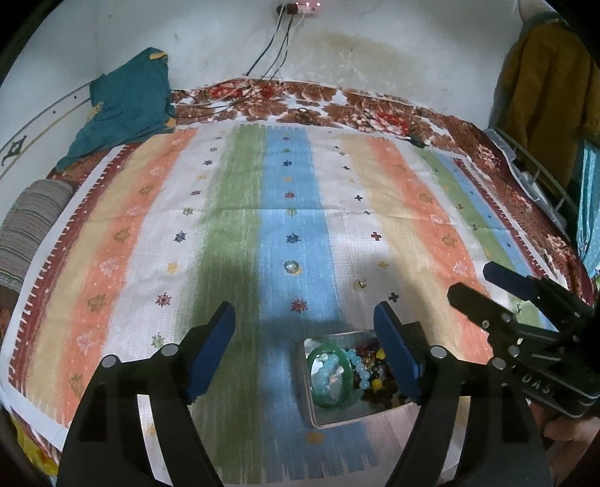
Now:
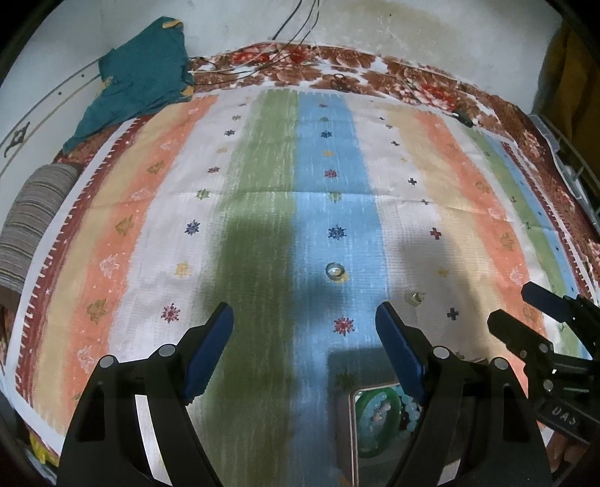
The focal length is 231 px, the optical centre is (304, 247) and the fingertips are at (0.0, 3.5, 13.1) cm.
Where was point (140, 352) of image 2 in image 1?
[138, 330]
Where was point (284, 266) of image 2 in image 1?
[252, 263]
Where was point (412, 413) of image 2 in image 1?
[362, 373]
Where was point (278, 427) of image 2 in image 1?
[249, 386]
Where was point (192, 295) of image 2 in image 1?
[181, 286]
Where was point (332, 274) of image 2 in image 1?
[289, 269]
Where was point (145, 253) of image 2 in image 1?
[141, 256]
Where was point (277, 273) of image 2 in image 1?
[247, 268]
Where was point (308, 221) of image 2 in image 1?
[271, 231]
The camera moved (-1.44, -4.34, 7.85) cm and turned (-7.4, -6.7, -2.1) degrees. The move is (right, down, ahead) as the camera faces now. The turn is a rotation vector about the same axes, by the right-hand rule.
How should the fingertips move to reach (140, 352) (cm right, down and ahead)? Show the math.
In image 1: (138, 330)
Lens distortion: too large to triangulate
Depth ~ 18.6 cm
Right of the camera ~ -17.9 cm
Down from the camera ~ 11.5 cm
From the fingertips = (right, down, depth) - fingertips = (-17.9, 11.5, 18.6) - (0.0, 3.5, 13.1) = (-17.9, 8.0, 5.5) cm
Is that point where the fingertips would close? no
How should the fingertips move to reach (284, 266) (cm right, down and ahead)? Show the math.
In image 1: (252, 263)
Lens distortion: small
With the camera's turn undone = (252, 263) rotated by (7.4, 6.7, 2.1) degrees = (280, 232)
Shift in y = 232 - 266 = -34 px
Pixels from centre = 232 - 247 = -15 px
Depth = (focal length * move down - pixels from centre * move ahead) / shift = (231 * (-4.34) - (-15) * 7.85) / (-34) = (-1002.54 - (-117.75)) / (-34) = -884.79 / (-34) = 26.0 cm
Right of the camera = (x - centre x) * depth / focal length = (284 - 304) * 26.0 / 231 = -2.3 cm
Down from the camera = (y - centre y) * depth / focal length = (266 - 247) * 26.0 / 231 = 2.1 cm
From the fingertips = (right, down, depth) - fingertips = (-2.3, 2.1, 26.0) - (0.0, 3.5, 13.1) = (-2.3, -1.4, 12.9) cm
Is that point where the fingertips would close? no
